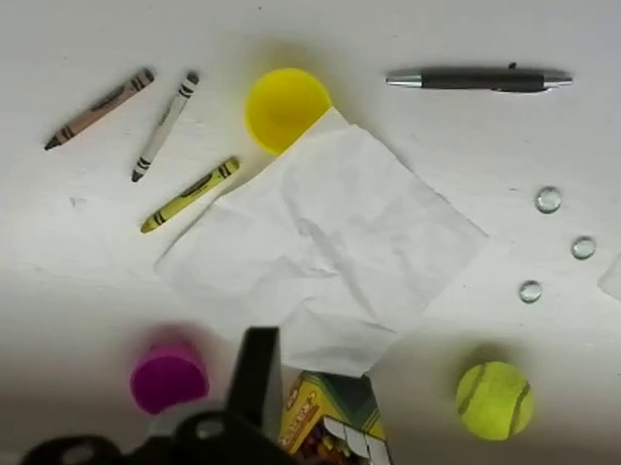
Judging by the image, how wide do you think the tennis ball is (millimeters)?
roughly 65 mm
